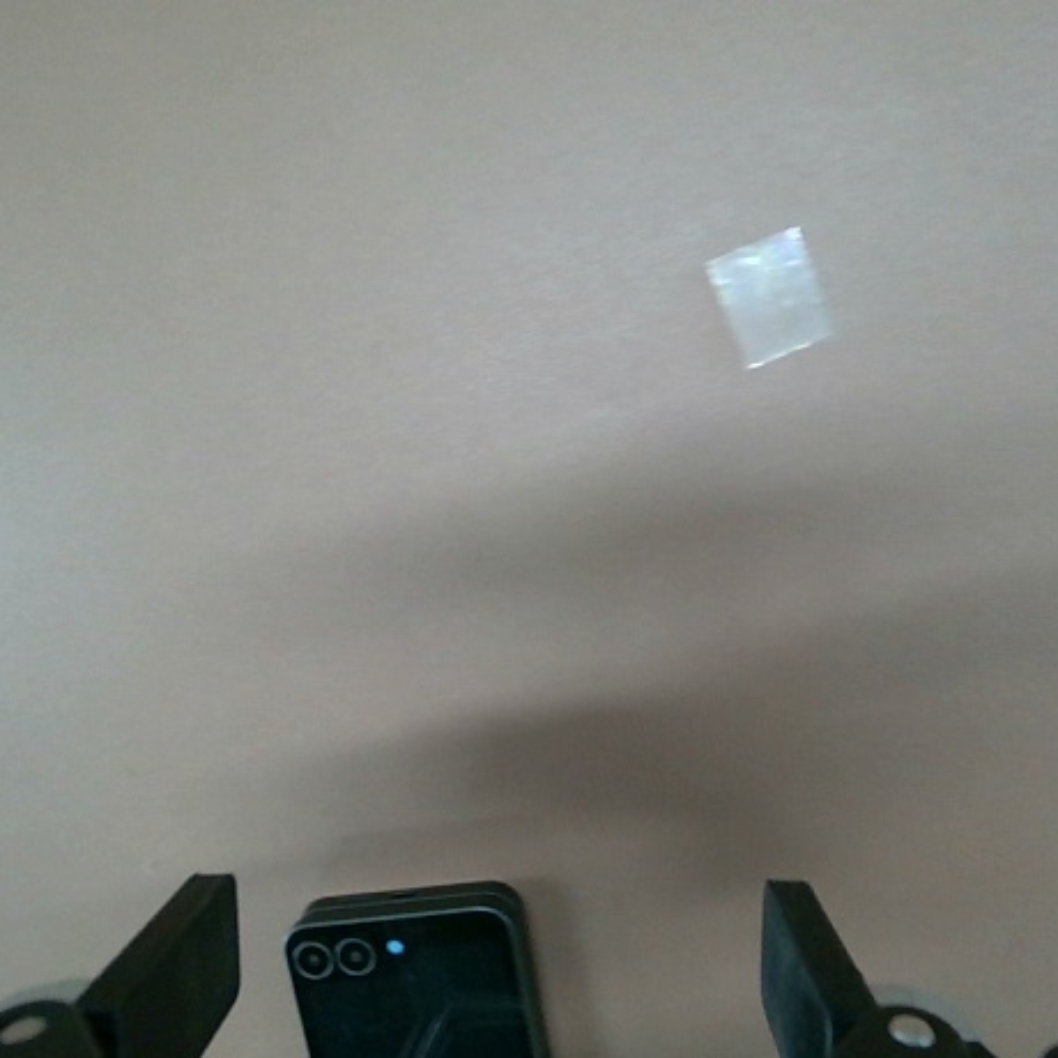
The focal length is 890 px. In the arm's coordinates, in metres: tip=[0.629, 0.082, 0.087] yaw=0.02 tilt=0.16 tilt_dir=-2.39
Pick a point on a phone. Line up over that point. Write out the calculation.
Phone: at (410, 978)
Going straight down, the gripper lands at: (563, 710)
Offset right in the picture ≈ -0.047 m
Offset up in the picture ≈ -0.080 m
Picture right, in the arm's axes = (cos(yaw), sin(yaw)) = (cos(0.02), sin(0.02)) = (1.000, 0.020)
Picture up, in the arm's axes = (-sin(yaw), cos(yaw)) = (-0.020, 1.000)
Move = offset right × picture right + offset up × picture up = -0.047 × (1.000, 0.020) + (-0.080) × (-0.020, 1.000) = (-0.045, -0.081) m
Target = tip + move = (0.629, 0.082) + (-0.045, -0.081) = (0.584, 0.001) m
Length of the move = √((-0.045)² + (-0.081)²) = 0.093 m
Lined up before the move (within 0.02 m)? 0.093 ≥ 0.02, so no
